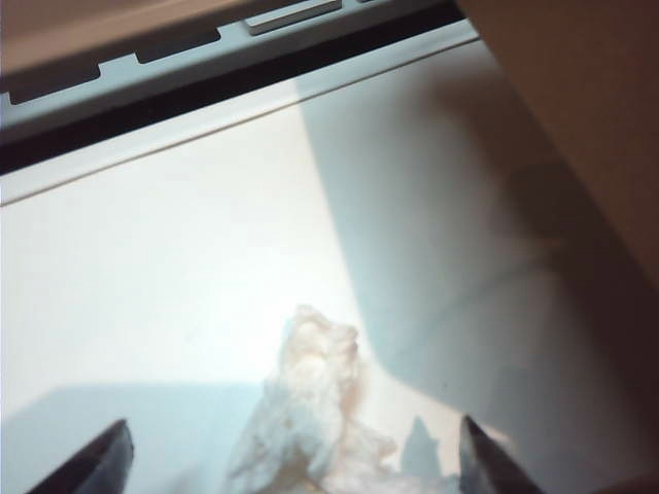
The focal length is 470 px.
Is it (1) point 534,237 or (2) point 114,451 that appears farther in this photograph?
(1) point 534,237

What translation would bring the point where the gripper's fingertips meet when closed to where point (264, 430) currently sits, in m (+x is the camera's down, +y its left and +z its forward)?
(0.008, 0.009, 0.023)

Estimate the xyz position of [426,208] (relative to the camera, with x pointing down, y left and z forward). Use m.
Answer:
(-0.014, -0.031, 0.163)

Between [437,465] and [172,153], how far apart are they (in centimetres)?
14.0

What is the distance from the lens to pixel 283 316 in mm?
143

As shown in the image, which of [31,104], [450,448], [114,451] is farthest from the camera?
[31,104]

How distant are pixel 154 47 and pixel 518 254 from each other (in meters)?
0.178

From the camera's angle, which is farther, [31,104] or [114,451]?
[31,104]

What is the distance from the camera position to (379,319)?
0.465 ft

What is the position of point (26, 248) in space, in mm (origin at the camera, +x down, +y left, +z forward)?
(0, 105, 158)

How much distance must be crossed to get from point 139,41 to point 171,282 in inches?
5.03

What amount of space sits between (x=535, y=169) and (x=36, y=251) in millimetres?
176

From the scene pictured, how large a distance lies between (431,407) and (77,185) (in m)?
0.144

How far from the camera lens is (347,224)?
0.160 m

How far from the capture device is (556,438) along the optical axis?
123mm

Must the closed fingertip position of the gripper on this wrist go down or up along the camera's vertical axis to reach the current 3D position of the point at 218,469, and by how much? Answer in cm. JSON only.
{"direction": "down", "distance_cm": 1.9}

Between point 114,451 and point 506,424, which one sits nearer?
point 114,451

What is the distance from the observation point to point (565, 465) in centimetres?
12.0

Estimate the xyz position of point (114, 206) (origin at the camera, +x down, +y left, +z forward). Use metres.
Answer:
(-0.015, 0.079, 0.166)

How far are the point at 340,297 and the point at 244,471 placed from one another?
5.5 centimetres

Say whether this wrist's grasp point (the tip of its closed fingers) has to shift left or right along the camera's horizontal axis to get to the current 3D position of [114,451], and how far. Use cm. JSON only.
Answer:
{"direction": "left", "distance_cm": 3.2}

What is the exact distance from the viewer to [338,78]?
19.8 centimetres

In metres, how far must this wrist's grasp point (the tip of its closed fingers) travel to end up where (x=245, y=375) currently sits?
0.043

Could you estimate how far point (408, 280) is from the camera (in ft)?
0.488

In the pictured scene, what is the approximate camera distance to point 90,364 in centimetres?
13.7

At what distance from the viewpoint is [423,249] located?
0.506 feet

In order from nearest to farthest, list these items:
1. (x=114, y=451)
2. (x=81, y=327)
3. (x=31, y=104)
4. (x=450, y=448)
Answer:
(x=114, y=451)
(x=450, y=448)
(x=81, y=327)
(x=31, y=104)
